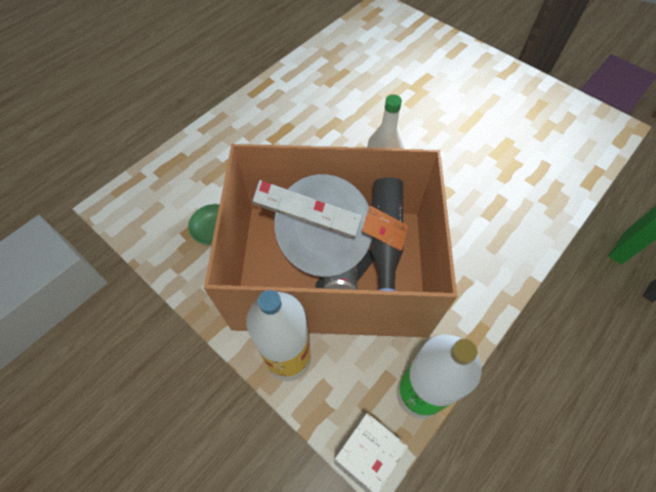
Depth of the bottle near 393,208 from the viewer?
That's 31.7 inches.

Give me the range from the camera to the card near 384,228.
Close to 30.9 inches.

which one is more distant the point at 34,329 or the box near 370,455
It would be the point at 34,329.

The point at 245,198 or the point at 297,368: which one is nearer the camera?
That's the point at 297,368.

Can you tell if the point at 244,216 is more than 50 inches away from the camera?
No.

